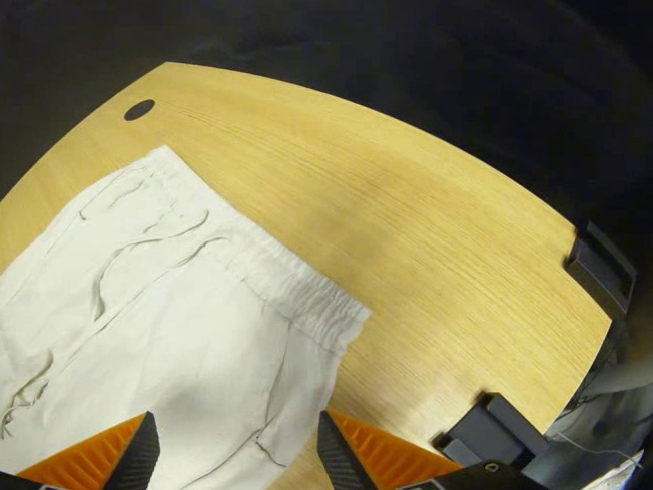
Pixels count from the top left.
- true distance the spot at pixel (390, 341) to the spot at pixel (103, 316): 0.220 m
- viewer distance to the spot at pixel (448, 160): 0.277 m
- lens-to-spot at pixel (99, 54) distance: 0.345 m
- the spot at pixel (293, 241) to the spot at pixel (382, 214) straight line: 0.073 m
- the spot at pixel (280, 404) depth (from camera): 0.175 m
